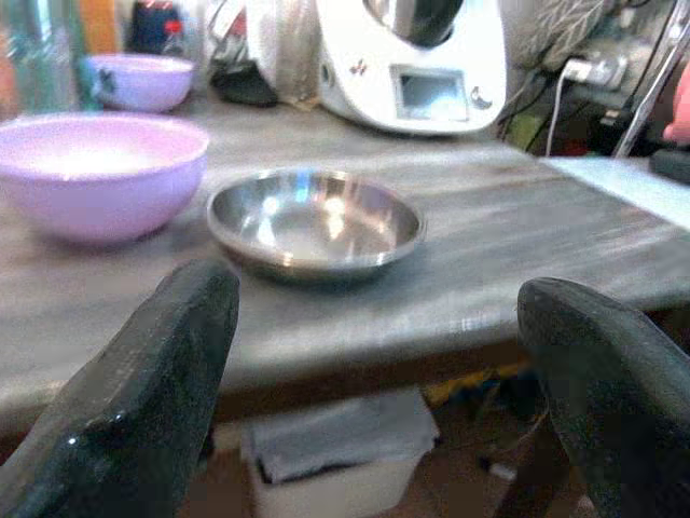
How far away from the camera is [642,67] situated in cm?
71.2

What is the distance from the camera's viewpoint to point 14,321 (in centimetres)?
23.3

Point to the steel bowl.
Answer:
[312,221]

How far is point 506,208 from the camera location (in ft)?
1.461

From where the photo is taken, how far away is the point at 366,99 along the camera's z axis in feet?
1.991

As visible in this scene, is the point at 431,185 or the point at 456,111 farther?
the point at 456,111

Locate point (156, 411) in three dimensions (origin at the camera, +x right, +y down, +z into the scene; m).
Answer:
(-0.027, 0.021, 0.061)

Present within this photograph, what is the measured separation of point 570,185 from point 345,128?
0.321 metres

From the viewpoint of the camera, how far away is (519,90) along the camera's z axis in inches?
36.49

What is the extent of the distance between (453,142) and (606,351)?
0.626 meters

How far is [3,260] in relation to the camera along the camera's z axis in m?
0.278

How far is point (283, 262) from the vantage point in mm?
262

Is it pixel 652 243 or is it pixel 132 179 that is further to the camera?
pixel 652 243

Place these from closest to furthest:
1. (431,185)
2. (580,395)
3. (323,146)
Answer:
1. (580,395)
2. (431,185)
3. (323,146)

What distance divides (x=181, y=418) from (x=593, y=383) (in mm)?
69

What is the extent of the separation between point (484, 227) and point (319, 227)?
15.5cm

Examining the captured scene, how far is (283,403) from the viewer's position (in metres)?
0.247

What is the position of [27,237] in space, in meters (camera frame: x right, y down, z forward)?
(-0.223, -0.015, 0.302)
